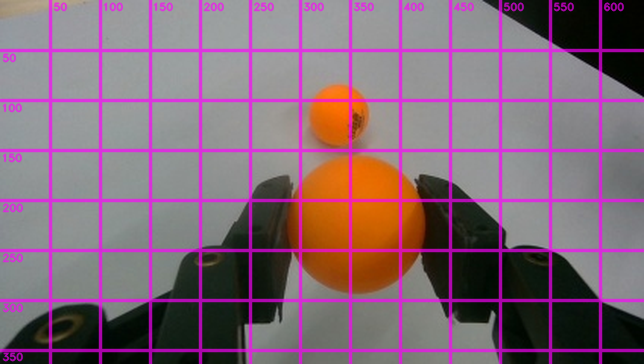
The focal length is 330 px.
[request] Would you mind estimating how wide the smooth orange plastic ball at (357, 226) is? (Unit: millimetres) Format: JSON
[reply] {"result_mm": 35}
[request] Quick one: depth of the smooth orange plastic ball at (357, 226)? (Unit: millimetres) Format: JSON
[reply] {"result_mm": 71}
